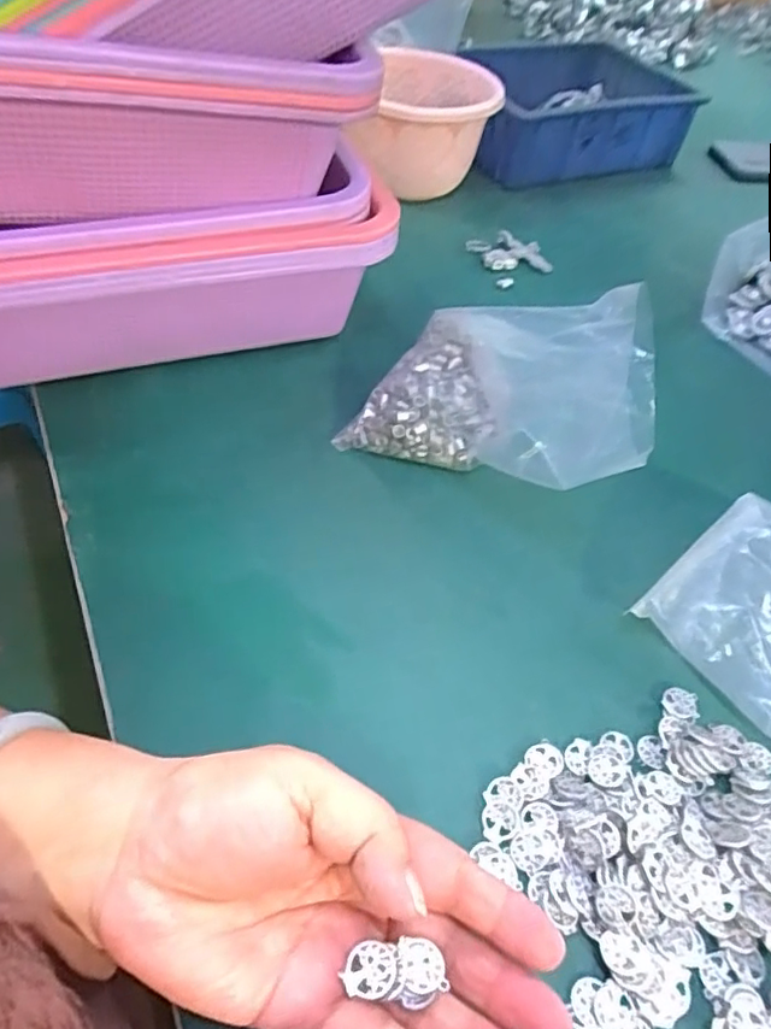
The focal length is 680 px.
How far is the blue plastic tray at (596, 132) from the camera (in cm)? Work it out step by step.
Edge pixels: (483, 131), (706, 99)
Actual size ≈ 24.0 cm
Size in pixels = sqrt((706 - 483)^2 + (131 - 99)^2) = 225 px
Distance = focal length * actual size / size in pixels = 680 * 24.0 / 225 = 72.5 cm
